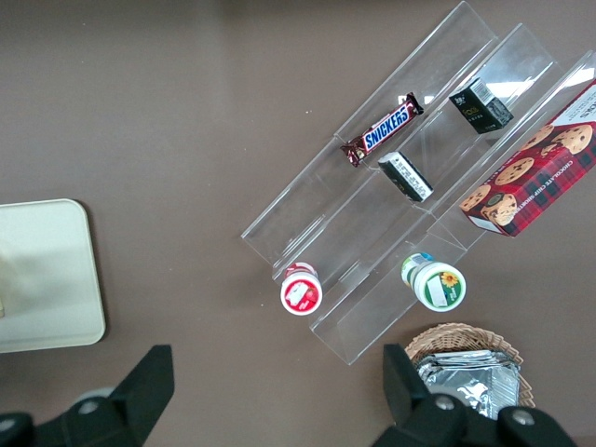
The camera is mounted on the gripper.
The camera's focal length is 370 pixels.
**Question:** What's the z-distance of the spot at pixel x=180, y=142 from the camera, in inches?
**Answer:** 23.7 inches

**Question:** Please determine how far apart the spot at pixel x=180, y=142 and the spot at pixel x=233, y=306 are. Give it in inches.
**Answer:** 11.4 inches

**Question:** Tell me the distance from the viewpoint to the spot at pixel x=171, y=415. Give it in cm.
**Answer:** 65.6 centimetres

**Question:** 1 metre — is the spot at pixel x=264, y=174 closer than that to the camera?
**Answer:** yes

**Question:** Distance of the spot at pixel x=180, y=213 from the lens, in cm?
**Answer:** 61.7 centimetres

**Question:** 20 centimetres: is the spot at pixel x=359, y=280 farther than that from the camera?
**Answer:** yes

